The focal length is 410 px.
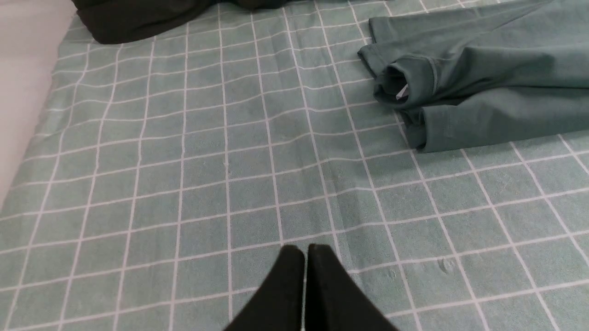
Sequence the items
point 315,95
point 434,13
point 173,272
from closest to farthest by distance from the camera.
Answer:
point 173,272, point 315,95, point 434,13

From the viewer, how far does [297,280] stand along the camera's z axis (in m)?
0.093

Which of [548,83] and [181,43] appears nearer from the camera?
[548,83]

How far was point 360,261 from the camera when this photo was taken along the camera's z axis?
1.144 ft

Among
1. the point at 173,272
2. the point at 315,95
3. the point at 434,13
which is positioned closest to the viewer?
the point at 173,272

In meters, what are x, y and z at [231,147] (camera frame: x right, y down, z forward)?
(-0.070, -0.025, 0.448)

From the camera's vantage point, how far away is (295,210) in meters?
0.388

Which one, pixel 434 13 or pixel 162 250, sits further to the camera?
pixel 434 13

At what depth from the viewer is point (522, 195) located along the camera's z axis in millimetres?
373

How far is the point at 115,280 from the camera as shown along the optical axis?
36.4cm

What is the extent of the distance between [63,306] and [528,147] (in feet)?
1.472

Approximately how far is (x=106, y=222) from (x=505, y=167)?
0.385 meters

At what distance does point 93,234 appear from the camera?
0.397 m

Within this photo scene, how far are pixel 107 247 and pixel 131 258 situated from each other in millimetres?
29

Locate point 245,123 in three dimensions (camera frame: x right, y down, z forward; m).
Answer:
(-0.058, -0.053, 0.469)

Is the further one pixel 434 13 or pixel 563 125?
pixel 434 13

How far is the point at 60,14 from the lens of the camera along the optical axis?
710 millimetres

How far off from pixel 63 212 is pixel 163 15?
0.318 m

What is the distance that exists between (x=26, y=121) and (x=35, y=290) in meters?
0.270

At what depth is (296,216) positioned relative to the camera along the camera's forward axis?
38.4 cm

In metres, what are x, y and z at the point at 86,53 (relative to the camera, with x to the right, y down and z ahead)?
(-0.298, -0.167, 0.593)

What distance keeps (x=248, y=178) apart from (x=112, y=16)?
344mm

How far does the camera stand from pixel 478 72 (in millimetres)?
389
